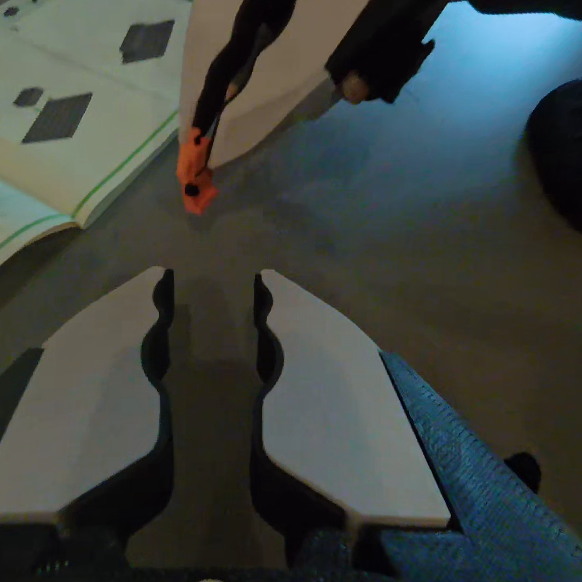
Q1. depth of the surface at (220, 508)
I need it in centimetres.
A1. Around 15.6 cm

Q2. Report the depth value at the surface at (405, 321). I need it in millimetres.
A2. Around 210 mm

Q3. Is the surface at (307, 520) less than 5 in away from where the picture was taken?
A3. Yes

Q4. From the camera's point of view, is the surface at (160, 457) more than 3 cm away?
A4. Yes

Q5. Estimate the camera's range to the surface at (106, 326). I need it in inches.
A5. Around 3.7 in

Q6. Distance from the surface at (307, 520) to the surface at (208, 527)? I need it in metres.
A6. Around 0.102 m

